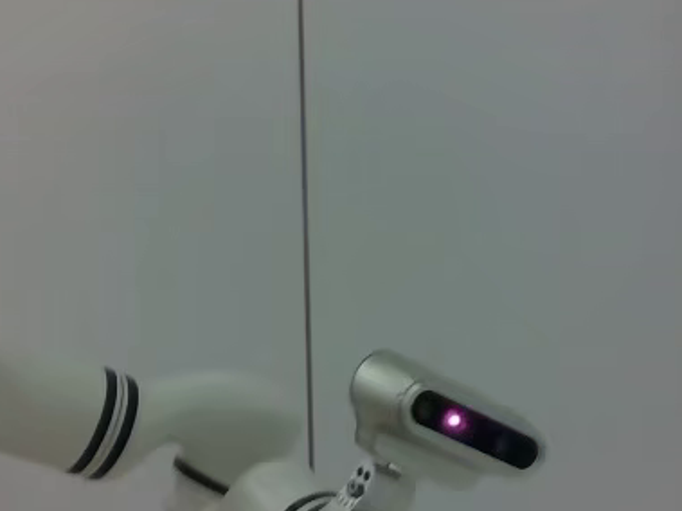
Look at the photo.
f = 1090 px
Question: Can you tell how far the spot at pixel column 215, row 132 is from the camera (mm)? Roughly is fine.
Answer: 751 millimetres.

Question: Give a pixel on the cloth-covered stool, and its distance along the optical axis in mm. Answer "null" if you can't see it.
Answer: null

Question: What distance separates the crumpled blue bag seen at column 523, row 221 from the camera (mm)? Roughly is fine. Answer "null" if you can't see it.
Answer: null

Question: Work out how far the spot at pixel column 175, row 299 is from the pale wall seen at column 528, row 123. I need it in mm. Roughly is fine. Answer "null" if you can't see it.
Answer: 281 millimetres.

